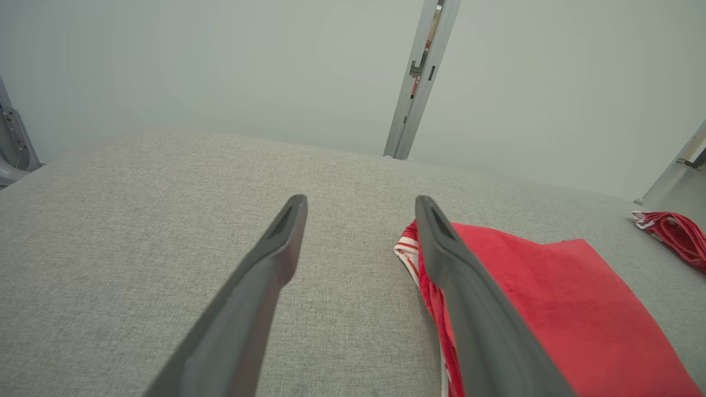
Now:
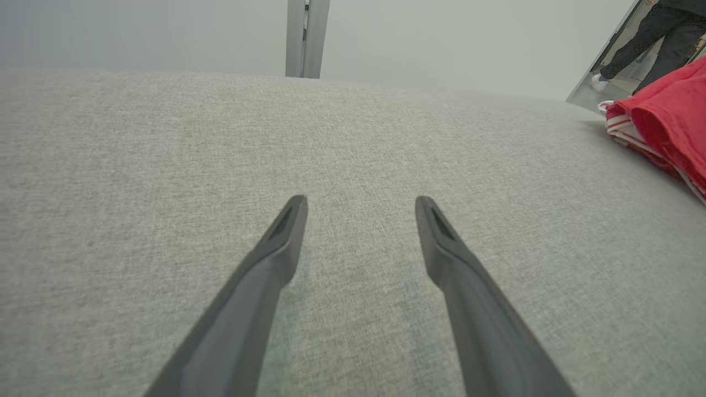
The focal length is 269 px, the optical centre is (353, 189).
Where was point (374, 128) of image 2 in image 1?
[450, 200]
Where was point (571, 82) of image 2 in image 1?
[647, 180]
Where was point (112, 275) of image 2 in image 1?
[341, 240]
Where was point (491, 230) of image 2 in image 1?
hidden
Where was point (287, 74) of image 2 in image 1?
[383, 155]
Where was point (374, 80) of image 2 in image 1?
[450, 160]
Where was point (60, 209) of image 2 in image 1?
[315, 212]
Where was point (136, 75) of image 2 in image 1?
[321, 152]
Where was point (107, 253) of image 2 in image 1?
[337, 232]
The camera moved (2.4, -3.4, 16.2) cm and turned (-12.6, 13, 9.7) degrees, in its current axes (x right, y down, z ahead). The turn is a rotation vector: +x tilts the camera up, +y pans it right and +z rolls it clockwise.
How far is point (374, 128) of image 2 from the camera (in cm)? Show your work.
Same point in image 1: (450, 200)
Lens distortion: small
Without the rotation = (450, 200) rotated by (12.6, -13, -9.7) degrees = (382, 130)
Parallax in x = 382 - 374 = 8 px, too small to triangulate
Depth by eye ~ 21.8 cm
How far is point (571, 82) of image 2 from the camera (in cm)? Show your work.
Same point in image 1: (647, 180)
Lens distortion: too large to triangulate
Depth by eye ~ 91.6 cm
